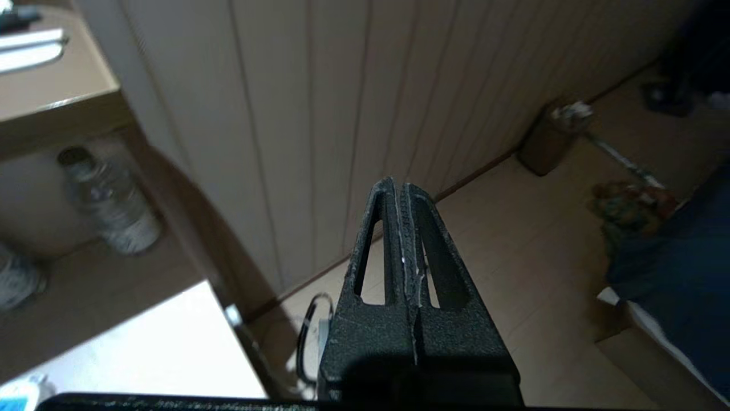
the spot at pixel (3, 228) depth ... 0.475 m
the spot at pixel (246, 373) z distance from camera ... 0.508 m
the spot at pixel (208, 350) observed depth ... 0.528 m
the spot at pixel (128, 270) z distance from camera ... 0.600 m
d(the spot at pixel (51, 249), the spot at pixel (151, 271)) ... 0.136 m
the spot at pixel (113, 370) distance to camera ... 0.509 m
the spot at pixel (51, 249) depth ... 0.535 m
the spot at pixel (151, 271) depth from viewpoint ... 0.601 m
